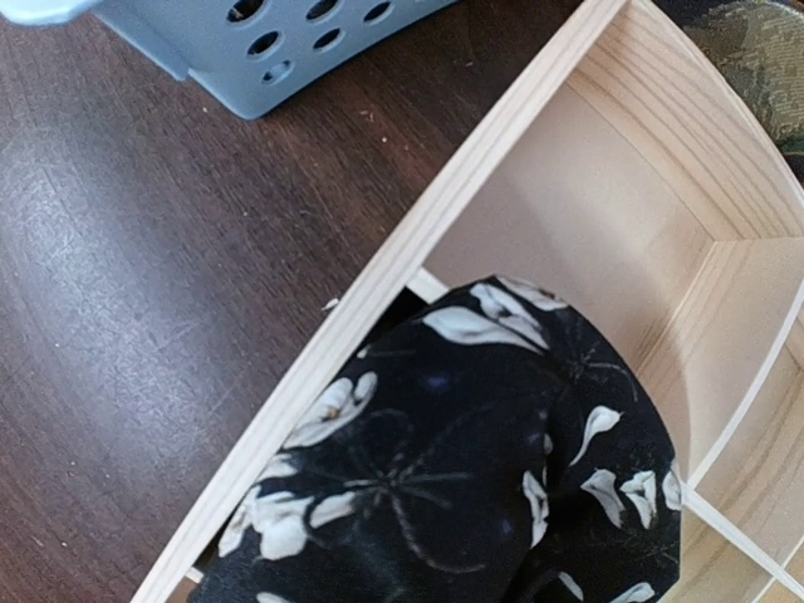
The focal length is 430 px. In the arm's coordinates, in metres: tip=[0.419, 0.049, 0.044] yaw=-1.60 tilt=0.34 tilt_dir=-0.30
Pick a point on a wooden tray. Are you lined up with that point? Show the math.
Wooden tray: at (378, 278)
Spot straight below the gripper: (403, 466)
Gap right in the picture ≈ -0.007 m
Gap up in the picture ≈ 0.060 m
Picture right, in the arm's axes = (cos(yaw), sin(yaw)) = (cos(-1.60), sin(-1.60)) = (-0.029, -1.000)
Picture up, in the arm's axes = (-sin(yaw), cos(yaw)) = (1.000, -0.029)
Move = gap right * picture right + gap up * picture up = -0.007 * (-0.029, -1.000) + 0.060 * (1.000, -0.029) = (0.060, 0.005) m
Target = tip + move = (0.419, 0.049) + (0.060, 0.005) = (0.479, 0.054) m
Distance to move = sqrt(0.060^2 + 0.005^2) = 0.060 m
Lined up (within 0.02 m)? 0.060 >= 0.02, so no
